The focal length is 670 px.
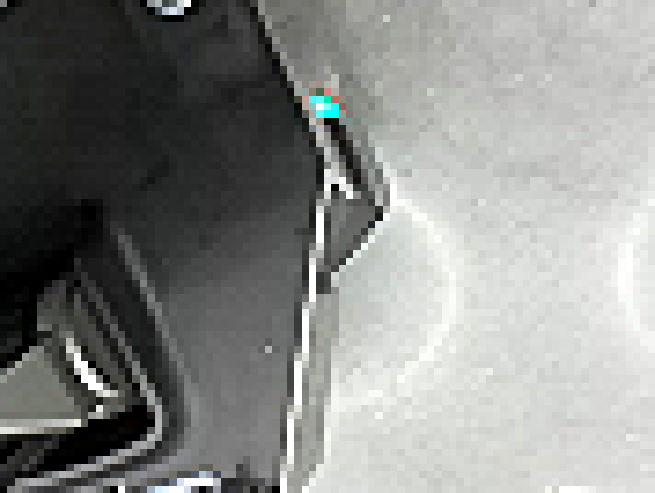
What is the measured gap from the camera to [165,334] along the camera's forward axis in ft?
1.884

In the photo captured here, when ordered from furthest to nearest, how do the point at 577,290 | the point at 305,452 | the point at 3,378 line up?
1. the point at 577,290
2. the point at 305,452
3. the point at 3,378

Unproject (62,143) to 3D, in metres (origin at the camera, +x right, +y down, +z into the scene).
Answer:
(-0.230, -0.090, 0.554)

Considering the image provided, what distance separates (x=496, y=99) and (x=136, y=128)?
42.6 cm

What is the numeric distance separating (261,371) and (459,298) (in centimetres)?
37.3

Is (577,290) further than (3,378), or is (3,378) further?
(577,290)

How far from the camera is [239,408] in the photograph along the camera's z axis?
0.585 metres

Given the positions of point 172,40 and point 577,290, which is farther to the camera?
point 577,290

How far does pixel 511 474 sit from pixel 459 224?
1.171 ft

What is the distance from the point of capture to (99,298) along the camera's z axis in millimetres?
536

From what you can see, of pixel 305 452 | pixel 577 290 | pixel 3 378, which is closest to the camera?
pixel 3 378

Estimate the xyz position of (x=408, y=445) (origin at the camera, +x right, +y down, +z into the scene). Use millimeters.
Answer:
(106, 268, 937)

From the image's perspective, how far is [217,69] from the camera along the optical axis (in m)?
0.510

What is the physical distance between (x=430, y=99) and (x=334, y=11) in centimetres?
15.5

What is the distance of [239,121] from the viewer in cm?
52.2

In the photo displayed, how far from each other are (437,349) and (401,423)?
0.120m

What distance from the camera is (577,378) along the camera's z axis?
2.848 feet

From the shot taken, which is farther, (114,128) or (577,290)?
(577,290)

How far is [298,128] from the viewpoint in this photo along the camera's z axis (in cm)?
51.8

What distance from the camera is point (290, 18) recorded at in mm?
803

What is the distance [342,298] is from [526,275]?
22.8 cm

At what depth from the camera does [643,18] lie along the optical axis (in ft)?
2.484

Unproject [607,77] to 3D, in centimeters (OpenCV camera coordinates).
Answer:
(30.3, -18.7, 76.0)
